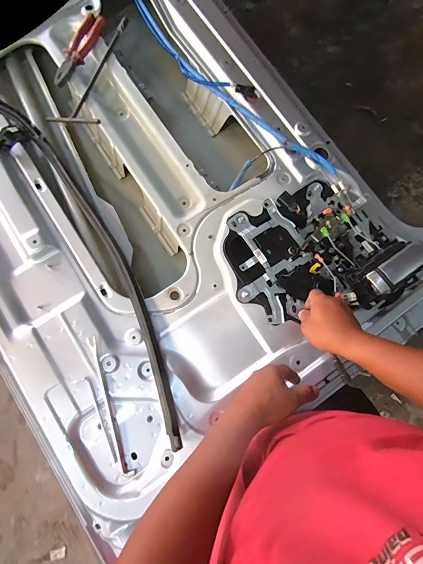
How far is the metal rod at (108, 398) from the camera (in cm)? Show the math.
Edge pixels: (88, 339), (129, 476)
Physical size across the line of sight ≈ 26.0 cm
Size in the image = √((129 - 88)² + (476 - 339)²) = 143 px
Focal length ≈ 300 px
Distance from the camera = focal length · physical size / size in the image = 300 · 26.0 / 143 = 54.5 cm
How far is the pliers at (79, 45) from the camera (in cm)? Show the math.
Edge pixels: (100, 14), (56, 86)
Physical size across the line of sight ≈ 19.3 cm
Size in the image = √((100 - 56)² + (86 - 14)²) = 84 px
Distance from the camera = focal length · physical size / size in the image = 300 · 19.3 / 84 = 68.9 cm
